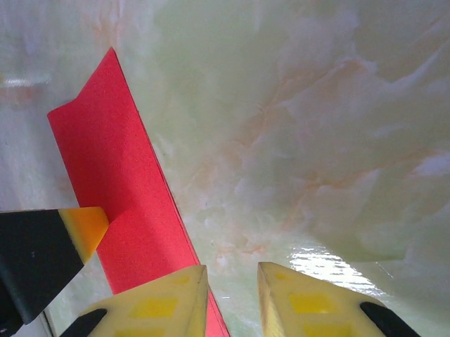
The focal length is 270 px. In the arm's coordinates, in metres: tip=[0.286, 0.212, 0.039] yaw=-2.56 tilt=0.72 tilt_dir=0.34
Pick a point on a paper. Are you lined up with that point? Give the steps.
Paper: pixel (120, 190)
Going straight down, the gripper lands at: (274, 242)
Error right in the image ≈ -0.113 m
Error up in the image ≈ 0.000 m
Image right, in the arm's axes = (cos(yaw), sin(yaw)) = (cos(-2.56), sin(-2.56)) = (-0.836, -0.549)
Image up, in the arm's axes = (-sin(yaw), cos(yaw)) = (0.549, -0.836)
Move = error right * image right + error up * image up = -0.113 * (-0.836, -0.549) + 0.000 * (0.549, -0.836) = (0.094, 0.062) m
Goal = tip + move = (0.286, 0.212) + (0.094, 0.062) = (0.380, 0.274) m
Distance to move = sqrt(0.094^2 + 0.062^2) = 0.113 m
Lined up (within 0.02 m)? 0.113 >= 0.02, so no
